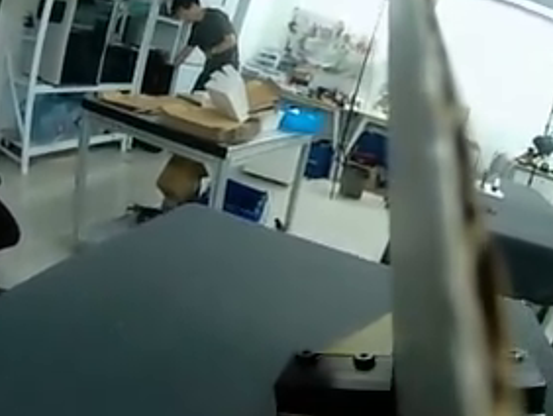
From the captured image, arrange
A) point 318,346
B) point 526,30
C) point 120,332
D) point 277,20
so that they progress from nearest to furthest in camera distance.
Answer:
point 120,332
point 318,346
point 526,30
point 277,20

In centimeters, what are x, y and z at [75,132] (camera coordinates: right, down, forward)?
(-160.1, -51.5, 289.8)

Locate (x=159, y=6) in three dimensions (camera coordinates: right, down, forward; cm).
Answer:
(-115.0, -169.3, 327.5)

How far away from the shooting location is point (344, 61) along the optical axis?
459.9 cm

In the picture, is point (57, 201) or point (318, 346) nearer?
point (318, 346)

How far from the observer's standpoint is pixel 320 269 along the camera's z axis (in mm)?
670

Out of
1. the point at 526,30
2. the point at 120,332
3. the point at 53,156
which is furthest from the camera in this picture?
the point at 526,30

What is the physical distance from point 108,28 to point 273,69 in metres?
2.359

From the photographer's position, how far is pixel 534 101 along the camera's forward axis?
3972 millimetres

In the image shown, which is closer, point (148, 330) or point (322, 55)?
point (148, 330)

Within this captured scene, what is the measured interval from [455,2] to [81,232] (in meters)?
4.479

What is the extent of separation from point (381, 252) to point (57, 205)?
2.140 m

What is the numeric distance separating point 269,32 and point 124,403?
16.464 feet

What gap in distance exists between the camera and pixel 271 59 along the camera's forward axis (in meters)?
4.666

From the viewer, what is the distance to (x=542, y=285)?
1.040 metres

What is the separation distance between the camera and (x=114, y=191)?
2667 mm

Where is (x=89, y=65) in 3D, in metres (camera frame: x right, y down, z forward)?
(-1.467, -0.969, 2.732)

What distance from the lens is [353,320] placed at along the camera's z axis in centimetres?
54.4

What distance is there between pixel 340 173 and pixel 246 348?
11.625 feet

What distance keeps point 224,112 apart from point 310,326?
121.6 centimetres

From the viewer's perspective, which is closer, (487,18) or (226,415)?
(226,415)

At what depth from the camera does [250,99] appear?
1.658 m

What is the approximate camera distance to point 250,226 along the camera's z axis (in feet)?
2.564
